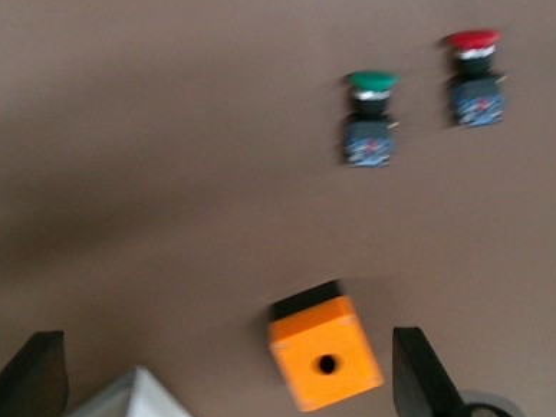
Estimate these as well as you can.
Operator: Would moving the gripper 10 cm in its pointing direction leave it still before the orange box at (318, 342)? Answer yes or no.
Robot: Yes
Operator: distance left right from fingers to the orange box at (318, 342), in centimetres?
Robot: Right by 5.9 cm
